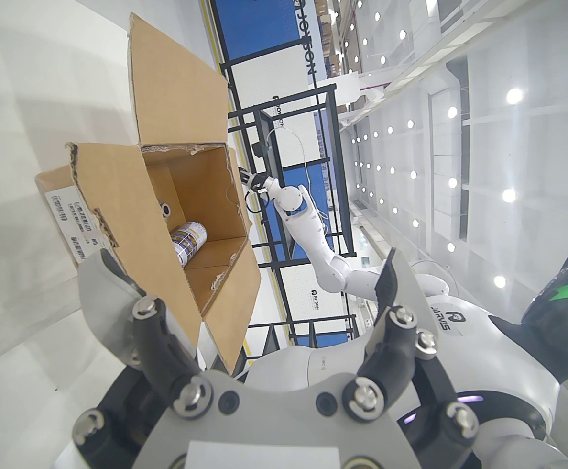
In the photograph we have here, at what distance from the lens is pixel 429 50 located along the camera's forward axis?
151.48 inches

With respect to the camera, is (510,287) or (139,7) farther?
(510,287)

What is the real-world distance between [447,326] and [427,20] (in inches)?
219.17

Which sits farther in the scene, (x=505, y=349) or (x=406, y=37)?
(x=406, y=37)

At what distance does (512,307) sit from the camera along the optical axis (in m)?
4.033

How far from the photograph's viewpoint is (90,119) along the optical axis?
0.352 m

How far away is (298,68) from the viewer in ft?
9.410

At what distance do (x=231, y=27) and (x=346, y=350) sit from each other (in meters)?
3.715

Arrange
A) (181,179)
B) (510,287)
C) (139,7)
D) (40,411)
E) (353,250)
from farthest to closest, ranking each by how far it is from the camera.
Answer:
(510,287)
(139,7)
(353,250)
(181,179)
(40,411)

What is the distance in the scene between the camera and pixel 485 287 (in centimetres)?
428.5

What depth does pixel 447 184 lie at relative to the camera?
4.589 m

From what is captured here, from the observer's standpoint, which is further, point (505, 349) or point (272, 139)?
point (272, 139)

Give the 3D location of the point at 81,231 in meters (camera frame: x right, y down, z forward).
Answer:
(-0.259, -0.004, 0.277)

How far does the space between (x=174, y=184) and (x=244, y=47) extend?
321.8 centimetres

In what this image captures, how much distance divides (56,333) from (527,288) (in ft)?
19.597

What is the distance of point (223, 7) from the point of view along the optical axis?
2.708 m

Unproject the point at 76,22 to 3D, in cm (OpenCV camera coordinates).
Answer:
(-34.2, -35.2, 33.2)

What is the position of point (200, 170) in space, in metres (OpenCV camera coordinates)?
(-0.195, -0.149, 0.529)

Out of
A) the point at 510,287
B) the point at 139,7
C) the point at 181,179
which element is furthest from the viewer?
the point at 510,287

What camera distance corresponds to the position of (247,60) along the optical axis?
2.886 m

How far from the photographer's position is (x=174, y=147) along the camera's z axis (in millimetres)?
299

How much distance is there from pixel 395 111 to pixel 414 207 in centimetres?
232.8

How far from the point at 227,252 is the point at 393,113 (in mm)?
6430
